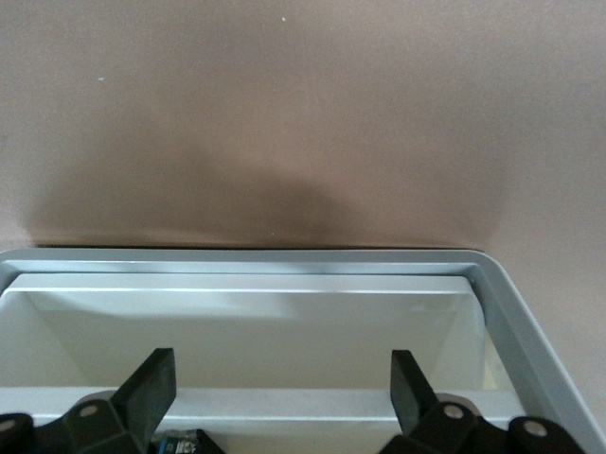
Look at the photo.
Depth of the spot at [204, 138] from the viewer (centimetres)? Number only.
16.9
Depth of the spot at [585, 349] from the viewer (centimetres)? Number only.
26.1
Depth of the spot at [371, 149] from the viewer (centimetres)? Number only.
17.0
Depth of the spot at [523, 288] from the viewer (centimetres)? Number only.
22.5
